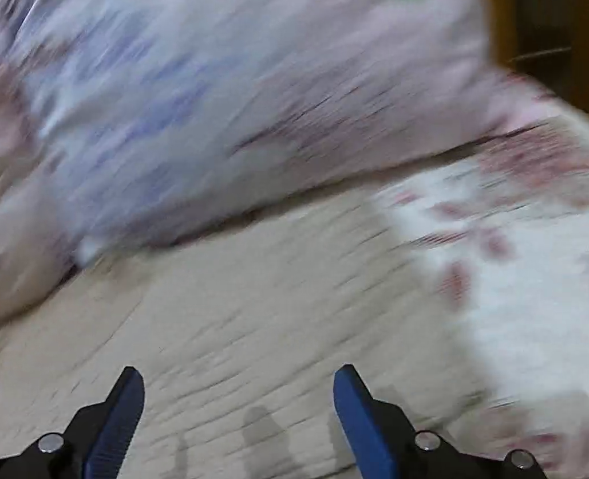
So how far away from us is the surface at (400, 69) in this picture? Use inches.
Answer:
That's 8.0 in.
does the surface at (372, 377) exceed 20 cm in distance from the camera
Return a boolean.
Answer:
False
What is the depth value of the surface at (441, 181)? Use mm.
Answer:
I'd say 234 mm.
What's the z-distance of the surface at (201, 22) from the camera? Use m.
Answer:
About 0.179 m from the camera.
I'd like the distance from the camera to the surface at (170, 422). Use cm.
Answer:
Approximately 14.6 cm.
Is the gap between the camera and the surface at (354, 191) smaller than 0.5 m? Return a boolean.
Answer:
True
